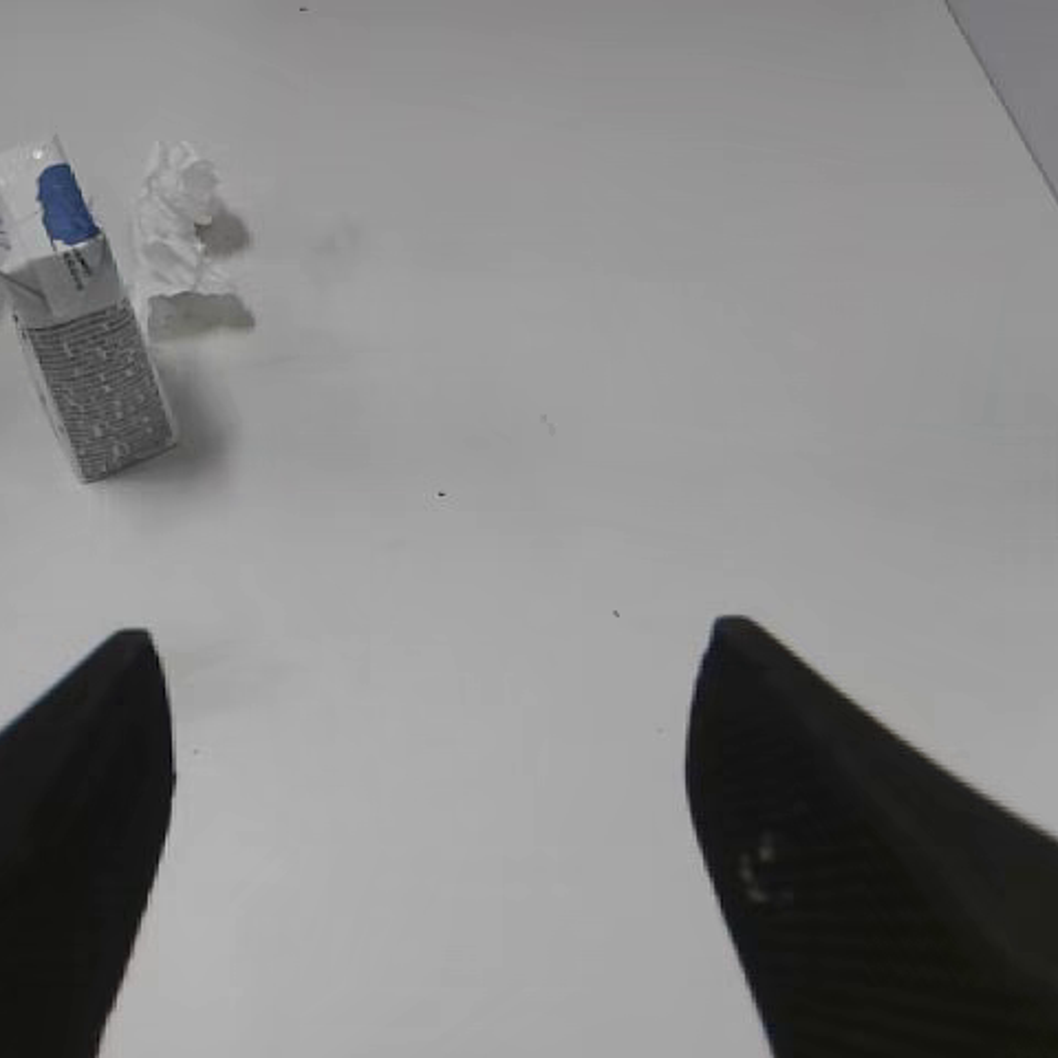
- the milk at (78, 309) how wide
- about 36 mm
- Looking at this photo, what's the depth of the milk at (78, 309)?
- about 347 mm
- Check the length of the milk at (78, 309).
- about 115 mm
